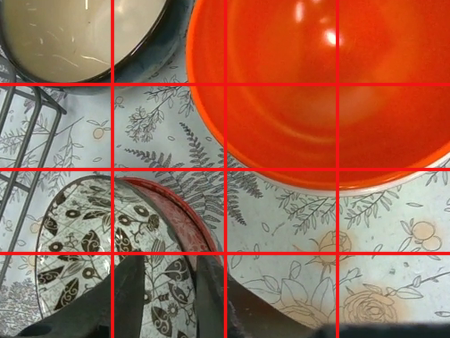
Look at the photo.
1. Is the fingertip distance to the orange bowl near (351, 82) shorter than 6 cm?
no
